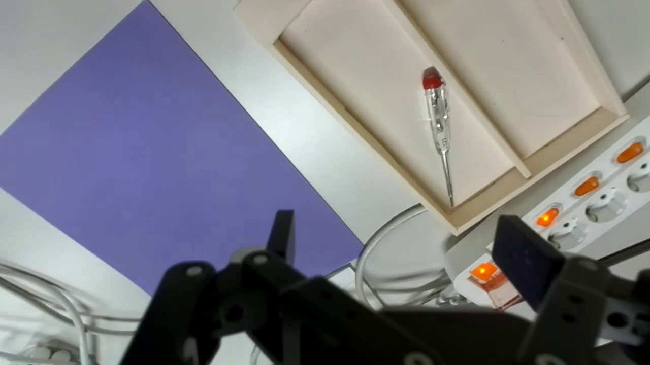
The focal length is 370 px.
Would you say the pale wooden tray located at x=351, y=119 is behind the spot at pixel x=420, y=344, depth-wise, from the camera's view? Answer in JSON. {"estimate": true}
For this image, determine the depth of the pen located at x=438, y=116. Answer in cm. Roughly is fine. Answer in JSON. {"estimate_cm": 33}
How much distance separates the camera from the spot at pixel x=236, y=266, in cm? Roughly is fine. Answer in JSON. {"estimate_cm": 12}
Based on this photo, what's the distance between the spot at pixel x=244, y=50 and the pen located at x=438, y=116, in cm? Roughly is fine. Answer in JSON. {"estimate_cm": 18}
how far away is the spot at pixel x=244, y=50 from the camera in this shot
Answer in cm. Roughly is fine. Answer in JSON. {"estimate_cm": 31}
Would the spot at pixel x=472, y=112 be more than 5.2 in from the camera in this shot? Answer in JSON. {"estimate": true}
